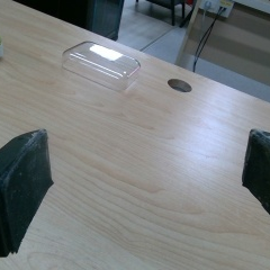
Operator: The length of the lid @ column 103, row 64 is what? Tell me briefly.
Robot: 13.4 cm, roughly.
